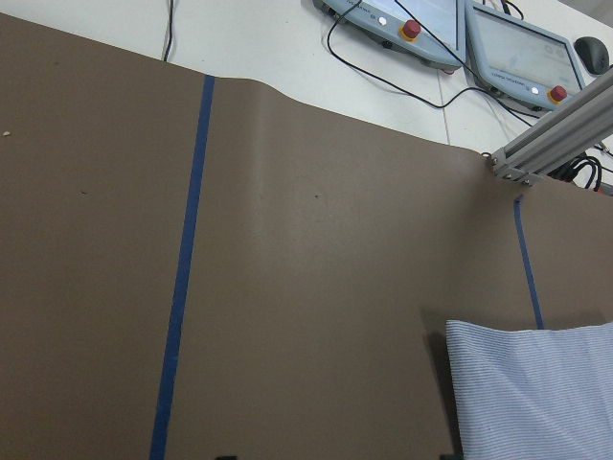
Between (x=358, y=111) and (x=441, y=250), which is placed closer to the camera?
(x=441, y=250)

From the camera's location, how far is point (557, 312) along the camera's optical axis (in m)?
0.525

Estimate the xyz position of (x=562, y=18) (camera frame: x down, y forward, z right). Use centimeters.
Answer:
(-53.4, 110.5, 63.8)

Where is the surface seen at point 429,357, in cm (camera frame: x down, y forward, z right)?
(12.1, 42.9, 11.8)

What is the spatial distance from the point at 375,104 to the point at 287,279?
0.409 metres

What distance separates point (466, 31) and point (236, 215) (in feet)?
2.296

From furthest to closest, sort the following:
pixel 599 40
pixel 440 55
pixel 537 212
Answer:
1. pixel 599 40
2. pixel 440 55
3. pixel 537 212

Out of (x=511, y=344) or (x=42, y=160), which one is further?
(x=511, y=344)

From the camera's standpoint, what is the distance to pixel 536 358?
468mm

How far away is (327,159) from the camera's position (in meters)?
0.477

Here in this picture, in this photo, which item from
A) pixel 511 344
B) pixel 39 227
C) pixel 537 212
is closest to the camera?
pixel 39 227

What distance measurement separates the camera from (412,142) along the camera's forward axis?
0.541 meters

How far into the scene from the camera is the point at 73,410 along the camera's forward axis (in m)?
0.300

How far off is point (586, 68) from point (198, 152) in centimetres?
104.0

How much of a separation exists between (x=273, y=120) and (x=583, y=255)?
444mm

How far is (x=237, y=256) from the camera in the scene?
392 millimetres

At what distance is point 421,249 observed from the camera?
0.480m

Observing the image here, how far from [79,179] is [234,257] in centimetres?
14.1

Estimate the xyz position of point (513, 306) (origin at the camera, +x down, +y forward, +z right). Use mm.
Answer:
(83, 502, 233)

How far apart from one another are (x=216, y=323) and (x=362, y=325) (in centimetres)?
13.6

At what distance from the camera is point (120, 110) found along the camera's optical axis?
40.4cm

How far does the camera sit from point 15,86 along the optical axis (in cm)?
37.4

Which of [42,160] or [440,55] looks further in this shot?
[440,55]
